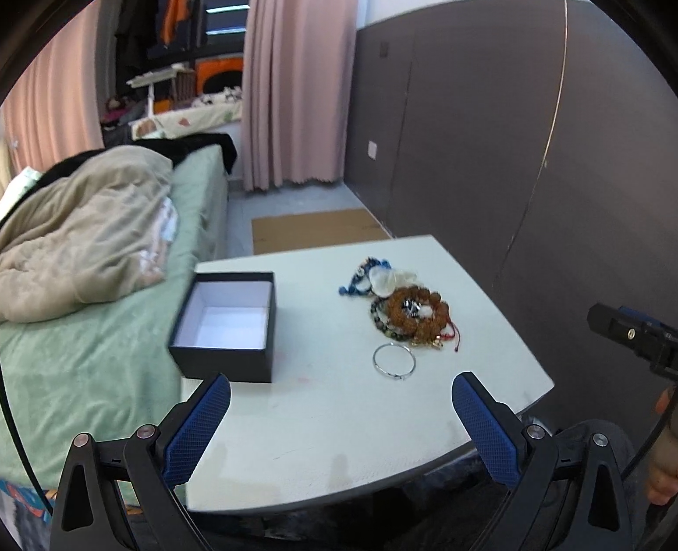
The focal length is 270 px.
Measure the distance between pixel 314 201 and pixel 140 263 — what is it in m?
1.398

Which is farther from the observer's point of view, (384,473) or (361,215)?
(361,215)

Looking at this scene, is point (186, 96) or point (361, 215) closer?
point (361, 215)

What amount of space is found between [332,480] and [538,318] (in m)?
0.701

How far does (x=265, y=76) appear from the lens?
1211mm

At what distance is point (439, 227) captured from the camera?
3.298 feet

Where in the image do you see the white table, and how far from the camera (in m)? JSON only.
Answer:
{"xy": [320, 412], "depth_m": 0.243}

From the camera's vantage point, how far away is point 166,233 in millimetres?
472

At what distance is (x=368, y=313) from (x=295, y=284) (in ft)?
0.379

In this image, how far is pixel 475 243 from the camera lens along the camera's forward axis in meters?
0.828

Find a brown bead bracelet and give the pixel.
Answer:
[418, 313]

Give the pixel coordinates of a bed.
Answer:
(96, 324)

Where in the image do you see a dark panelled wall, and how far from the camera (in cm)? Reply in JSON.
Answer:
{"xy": [534, 166], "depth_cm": 54.0}

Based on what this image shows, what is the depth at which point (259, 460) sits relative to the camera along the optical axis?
0.643ft

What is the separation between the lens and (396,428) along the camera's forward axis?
232 mm

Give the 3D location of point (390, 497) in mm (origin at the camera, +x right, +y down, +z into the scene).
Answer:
(122, 519, 467)

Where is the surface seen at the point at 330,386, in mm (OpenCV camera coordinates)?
(-9, 117, 268)

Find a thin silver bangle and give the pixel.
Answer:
[393, 361]

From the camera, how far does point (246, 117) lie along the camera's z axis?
1341 mm

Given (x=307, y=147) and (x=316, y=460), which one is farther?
(x=307, y=147)

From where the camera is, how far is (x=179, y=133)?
1.334 m

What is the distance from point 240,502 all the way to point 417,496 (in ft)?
1.747
